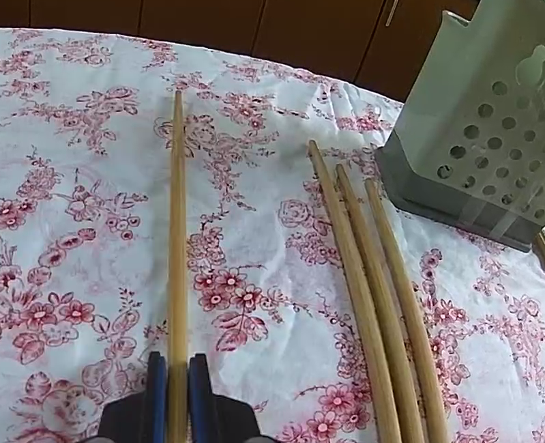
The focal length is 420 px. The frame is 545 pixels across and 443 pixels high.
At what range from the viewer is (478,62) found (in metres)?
0.171

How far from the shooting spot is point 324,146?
0.815 ft

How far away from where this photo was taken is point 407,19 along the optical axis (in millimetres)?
1248

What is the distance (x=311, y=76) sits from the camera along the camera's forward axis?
324 mm

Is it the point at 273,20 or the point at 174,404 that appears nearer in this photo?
the point at 174,404

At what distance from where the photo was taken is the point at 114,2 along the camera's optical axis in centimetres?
112.6

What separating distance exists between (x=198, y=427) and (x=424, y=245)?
0.550 ft

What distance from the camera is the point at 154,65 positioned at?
0.263 m

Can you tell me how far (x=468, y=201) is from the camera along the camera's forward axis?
0.230 m

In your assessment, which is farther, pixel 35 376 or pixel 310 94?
pixel 310 94

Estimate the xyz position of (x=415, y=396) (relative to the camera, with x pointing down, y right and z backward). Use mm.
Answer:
(64, 58, -146)

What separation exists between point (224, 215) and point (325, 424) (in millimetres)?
95

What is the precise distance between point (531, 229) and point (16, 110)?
32.3 centimetres

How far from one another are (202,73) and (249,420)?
9.39 inches

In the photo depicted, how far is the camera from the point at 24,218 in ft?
0.466

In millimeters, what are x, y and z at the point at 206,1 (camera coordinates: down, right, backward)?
(-690, -168, -1170)

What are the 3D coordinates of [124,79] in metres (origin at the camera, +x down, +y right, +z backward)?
(-0.090, -0.087, -0.238)

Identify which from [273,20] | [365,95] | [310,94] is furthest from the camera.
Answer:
[273,20]

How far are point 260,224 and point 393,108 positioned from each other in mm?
213

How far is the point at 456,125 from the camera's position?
0.196 meters

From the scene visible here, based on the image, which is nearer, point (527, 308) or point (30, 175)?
point (30, 175)

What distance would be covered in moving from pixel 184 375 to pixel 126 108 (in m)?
0.156

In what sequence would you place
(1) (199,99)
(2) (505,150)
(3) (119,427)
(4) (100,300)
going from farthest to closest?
(1) (199,99) → (2) (505,150) → (4) (100,300) → (3) (119,427)
